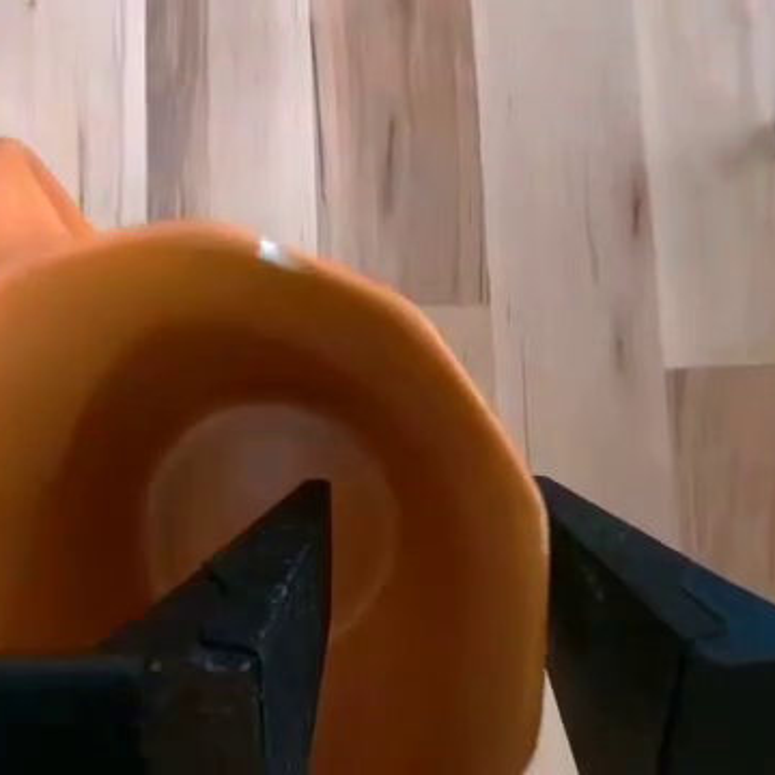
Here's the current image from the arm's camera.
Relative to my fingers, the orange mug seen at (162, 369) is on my left.
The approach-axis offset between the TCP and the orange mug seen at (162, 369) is 2.4 cm.
